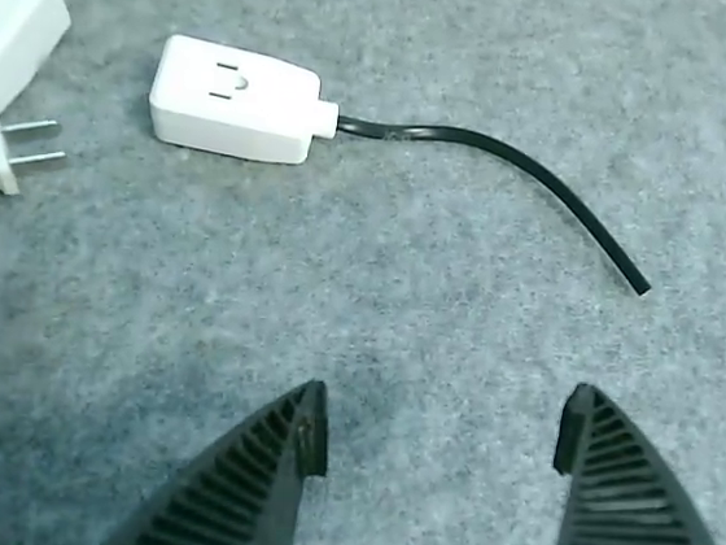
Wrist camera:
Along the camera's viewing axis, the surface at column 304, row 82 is 19.6 cm out.
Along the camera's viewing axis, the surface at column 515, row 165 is 21.5 cm out.
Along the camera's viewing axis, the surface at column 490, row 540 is 15.7 cm out.
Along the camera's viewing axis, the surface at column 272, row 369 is 16.9 cm out.
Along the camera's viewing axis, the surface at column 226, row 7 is 23.3 cm out.
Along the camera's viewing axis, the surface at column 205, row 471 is 9.4 cm out.
